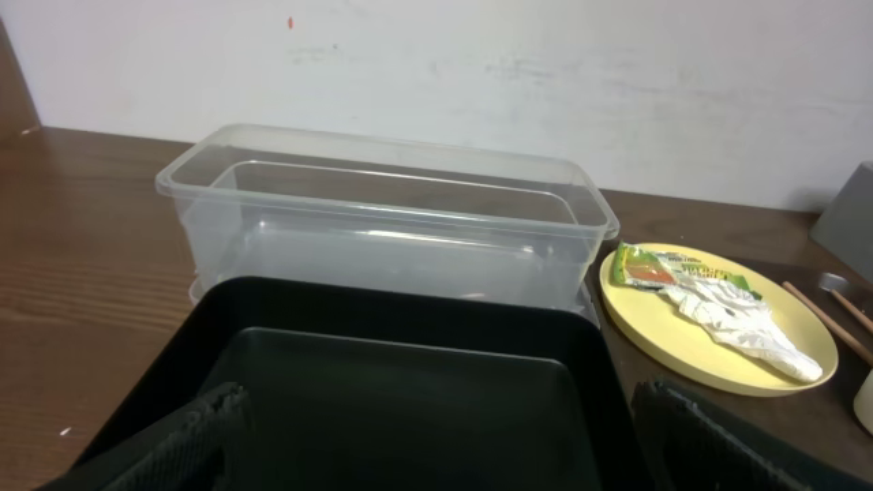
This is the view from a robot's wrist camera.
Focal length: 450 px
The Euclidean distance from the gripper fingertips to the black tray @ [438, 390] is 8.3 inches.
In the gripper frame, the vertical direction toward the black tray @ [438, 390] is down.
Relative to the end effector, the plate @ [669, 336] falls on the right.
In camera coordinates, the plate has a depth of 14.4 inches.
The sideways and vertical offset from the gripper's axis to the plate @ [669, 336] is 7.5 inches to the right and 6.1 inches down.
